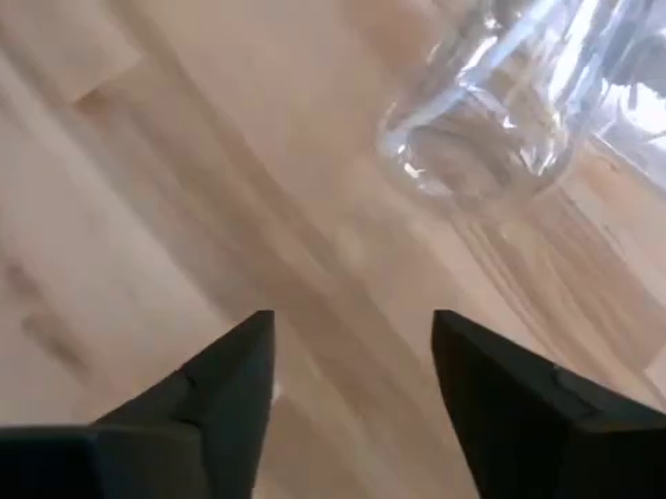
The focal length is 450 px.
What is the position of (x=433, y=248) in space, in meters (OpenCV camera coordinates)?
(0.045, 0.000, 0.206)

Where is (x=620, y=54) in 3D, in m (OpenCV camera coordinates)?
(0.158, -0.107, 0.250)

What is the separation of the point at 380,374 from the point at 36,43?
0.197 metres

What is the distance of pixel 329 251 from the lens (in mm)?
194

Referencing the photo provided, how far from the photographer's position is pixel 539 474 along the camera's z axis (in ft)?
0.216

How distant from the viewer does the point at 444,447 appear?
193 mm

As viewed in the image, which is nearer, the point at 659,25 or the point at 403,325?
the point at 403,325

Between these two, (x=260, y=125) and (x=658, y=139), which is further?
(x=658, y=139)

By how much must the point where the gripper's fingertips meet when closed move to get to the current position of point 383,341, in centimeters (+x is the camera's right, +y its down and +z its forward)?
(1.5, 2.1, 8.4)

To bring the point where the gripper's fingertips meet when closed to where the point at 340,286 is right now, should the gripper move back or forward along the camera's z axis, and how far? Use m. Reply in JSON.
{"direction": "forward", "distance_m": 0.083}

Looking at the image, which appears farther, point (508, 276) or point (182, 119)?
point (508, 276)

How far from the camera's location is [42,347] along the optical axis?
16.1 cm

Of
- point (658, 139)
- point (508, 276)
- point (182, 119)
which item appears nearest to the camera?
point (182, 119)

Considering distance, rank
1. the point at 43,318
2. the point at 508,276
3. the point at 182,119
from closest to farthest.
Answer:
the point at 43,318
the point at 182,119
the point at 508,276

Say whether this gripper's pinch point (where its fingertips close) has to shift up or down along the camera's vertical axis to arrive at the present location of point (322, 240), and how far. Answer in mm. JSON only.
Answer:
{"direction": "up", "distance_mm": 22}

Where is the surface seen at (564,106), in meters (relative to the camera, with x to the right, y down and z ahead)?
(0.120, -0.075, 0.237)

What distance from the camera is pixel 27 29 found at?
0.177 metres

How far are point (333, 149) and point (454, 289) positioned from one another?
8.3 cm

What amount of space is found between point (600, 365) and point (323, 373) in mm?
136

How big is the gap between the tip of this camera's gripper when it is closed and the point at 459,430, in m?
0.032

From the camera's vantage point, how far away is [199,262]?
0.590ft

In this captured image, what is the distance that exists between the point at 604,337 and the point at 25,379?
0.825 ft

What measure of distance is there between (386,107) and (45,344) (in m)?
0.174

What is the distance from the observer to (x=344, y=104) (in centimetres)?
20.7

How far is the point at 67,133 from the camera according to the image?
0.574 ft

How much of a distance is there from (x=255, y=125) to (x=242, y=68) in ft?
0.089

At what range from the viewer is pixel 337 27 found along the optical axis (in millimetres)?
212
